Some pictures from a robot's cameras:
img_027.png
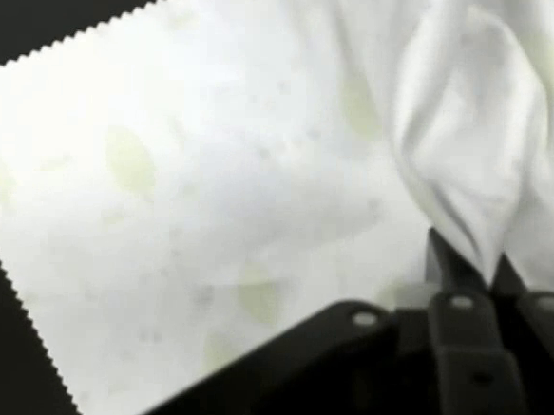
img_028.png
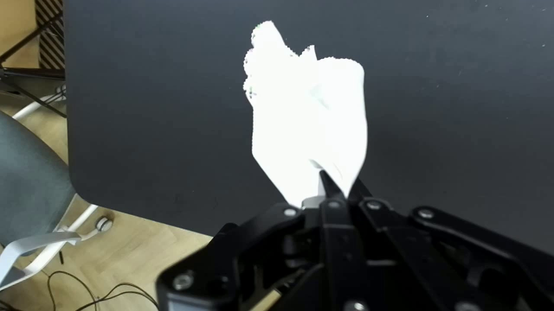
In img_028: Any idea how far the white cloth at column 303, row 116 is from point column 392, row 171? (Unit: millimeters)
326
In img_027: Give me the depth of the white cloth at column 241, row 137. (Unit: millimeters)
184
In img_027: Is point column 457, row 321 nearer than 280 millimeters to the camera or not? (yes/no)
Yes
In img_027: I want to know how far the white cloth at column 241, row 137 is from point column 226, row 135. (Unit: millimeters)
4
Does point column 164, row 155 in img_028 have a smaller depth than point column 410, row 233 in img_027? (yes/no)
No
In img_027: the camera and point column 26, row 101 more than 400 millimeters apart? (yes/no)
No
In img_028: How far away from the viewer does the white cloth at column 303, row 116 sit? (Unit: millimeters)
172
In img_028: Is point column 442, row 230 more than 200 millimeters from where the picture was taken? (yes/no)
No
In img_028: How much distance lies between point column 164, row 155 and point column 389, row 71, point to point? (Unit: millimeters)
380
